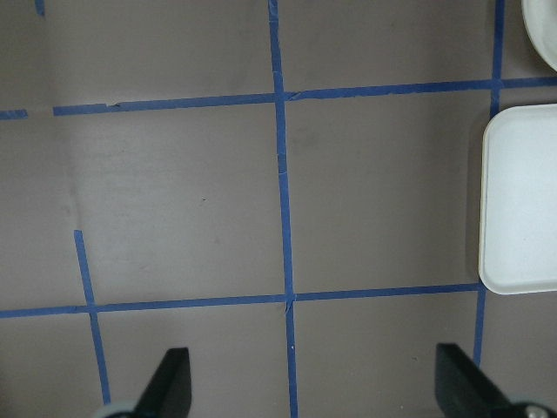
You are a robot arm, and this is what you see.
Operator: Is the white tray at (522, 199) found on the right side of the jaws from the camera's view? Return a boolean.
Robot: true
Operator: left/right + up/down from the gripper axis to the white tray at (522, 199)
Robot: right: 271 mm; up: 33 mm
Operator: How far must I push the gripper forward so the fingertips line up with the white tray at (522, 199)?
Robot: roughly 320 mm
